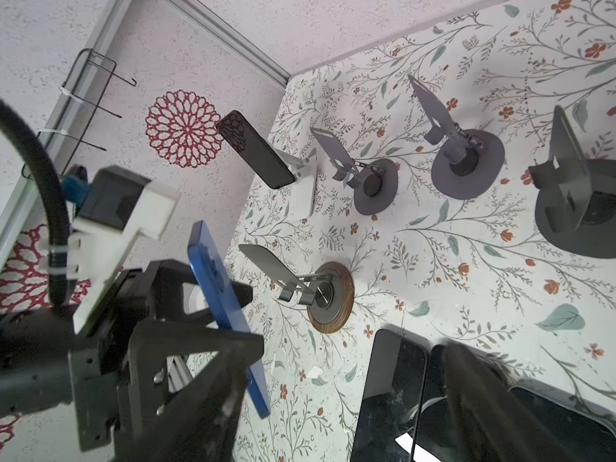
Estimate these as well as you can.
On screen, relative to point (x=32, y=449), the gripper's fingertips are higher.
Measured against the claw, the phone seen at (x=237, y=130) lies left.
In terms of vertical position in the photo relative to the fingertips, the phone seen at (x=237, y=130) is further up.
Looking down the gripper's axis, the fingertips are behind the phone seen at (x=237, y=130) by 407 millimetres.
